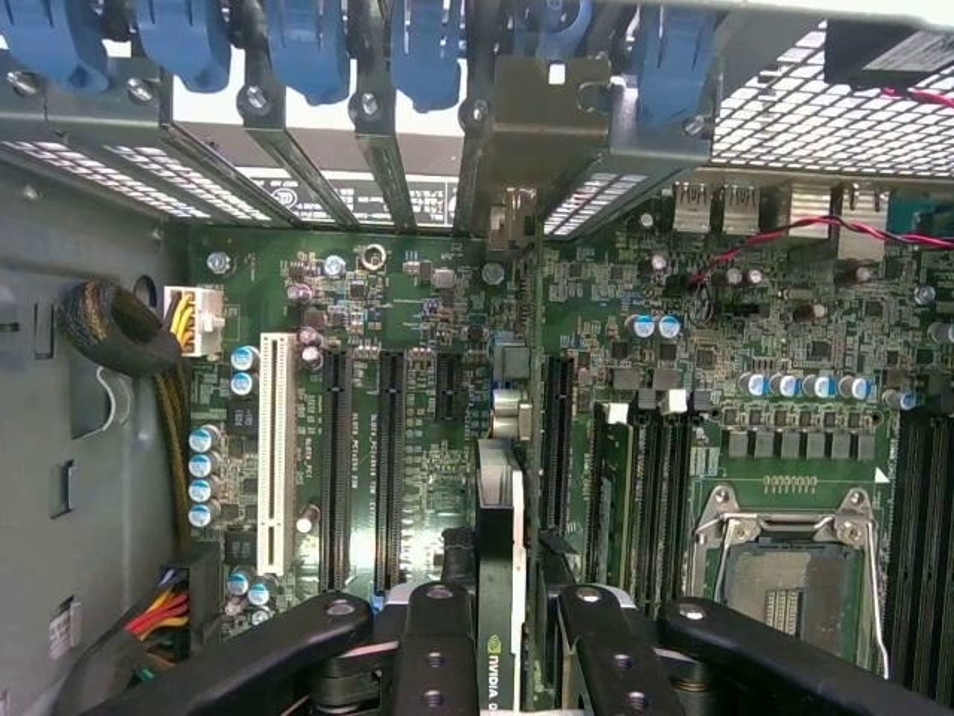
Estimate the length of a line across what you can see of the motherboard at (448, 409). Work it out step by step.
True size ≈ 27.3 cm
Endpoints: (193, 395), (899, 434)
Size in pixels = √((899 - 193)² + (434 - 395)²) = 707 px
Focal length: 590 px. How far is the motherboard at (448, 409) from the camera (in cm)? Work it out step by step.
Distance = focal length · true size / size in pixels = 590 · 27.3 / 707 = 22.8 cm
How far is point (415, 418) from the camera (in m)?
0.22
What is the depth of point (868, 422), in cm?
23.0
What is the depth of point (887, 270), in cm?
22.8
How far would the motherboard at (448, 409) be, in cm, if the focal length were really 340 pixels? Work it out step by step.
Distance = focal length · true size / size in pixels = 340 · 27.3 / 707 = 13.1 cm
